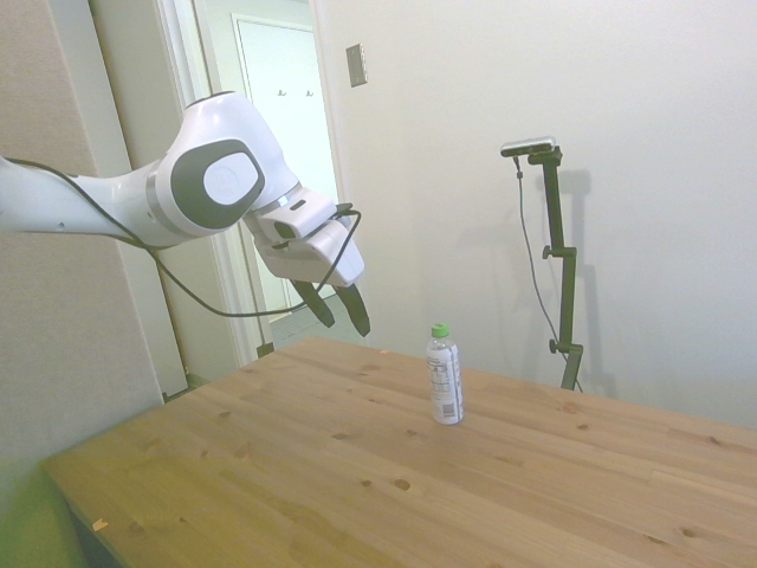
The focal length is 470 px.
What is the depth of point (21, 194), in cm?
45.8
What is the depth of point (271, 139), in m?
0.554
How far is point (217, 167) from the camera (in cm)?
49.2
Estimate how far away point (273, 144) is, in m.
0.556
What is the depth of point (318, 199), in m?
0.565
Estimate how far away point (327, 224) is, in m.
0.560
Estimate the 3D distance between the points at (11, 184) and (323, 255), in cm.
30.7
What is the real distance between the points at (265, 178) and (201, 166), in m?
0.086
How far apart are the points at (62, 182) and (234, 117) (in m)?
0.195
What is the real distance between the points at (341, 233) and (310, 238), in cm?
3.8
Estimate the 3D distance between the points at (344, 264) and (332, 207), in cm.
7.0
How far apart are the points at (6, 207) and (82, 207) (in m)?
0.090
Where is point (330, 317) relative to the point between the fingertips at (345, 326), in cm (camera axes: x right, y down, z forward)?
-2.6, -1.0, 2.9
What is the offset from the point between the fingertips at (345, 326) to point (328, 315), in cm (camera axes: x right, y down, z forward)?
-2.9, -1.4, 2.6
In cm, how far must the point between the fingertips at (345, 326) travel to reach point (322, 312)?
4.6
